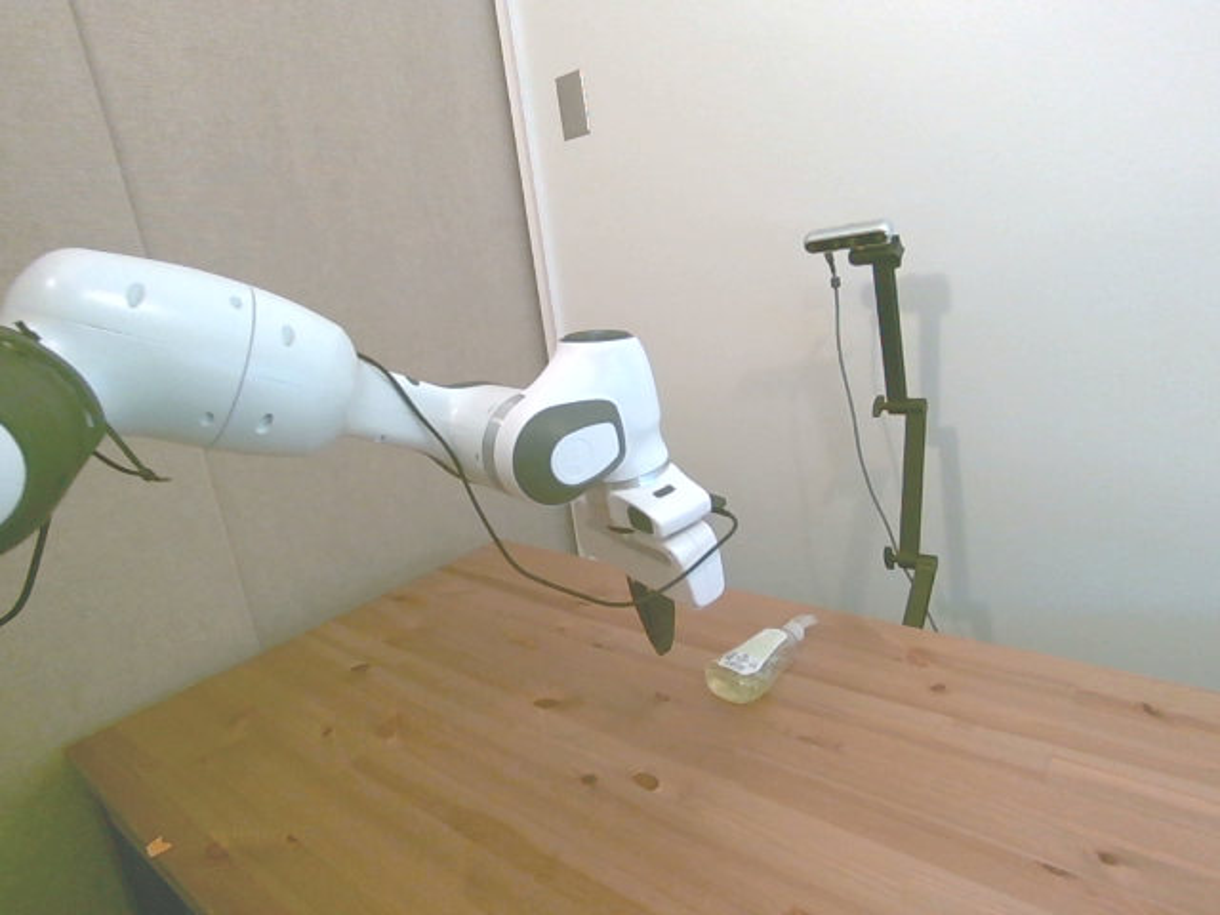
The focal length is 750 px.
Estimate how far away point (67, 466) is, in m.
0.372
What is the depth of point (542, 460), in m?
0.598
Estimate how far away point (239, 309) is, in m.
0.446
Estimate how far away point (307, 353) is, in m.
0.466
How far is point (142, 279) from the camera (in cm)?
41.7
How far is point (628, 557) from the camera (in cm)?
74.9
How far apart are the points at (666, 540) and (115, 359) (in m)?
0.428
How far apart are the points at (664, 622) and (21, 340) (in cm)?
57.9
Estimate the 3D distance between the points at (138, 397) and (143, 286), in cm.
6.2
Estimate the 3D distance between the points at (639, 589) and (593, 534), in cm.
7.6
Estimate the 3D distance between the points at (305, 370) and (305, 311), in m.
0.044
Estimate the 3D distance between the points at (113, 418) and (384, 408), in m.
0.226
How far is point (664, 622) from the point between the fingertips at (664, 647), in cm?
4.2
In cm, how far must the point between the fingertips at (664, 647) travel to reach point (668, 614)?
4.9
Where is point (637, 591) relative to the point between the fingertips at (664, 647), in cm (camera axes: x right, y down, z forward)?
-2.9, -6.3, -2.3
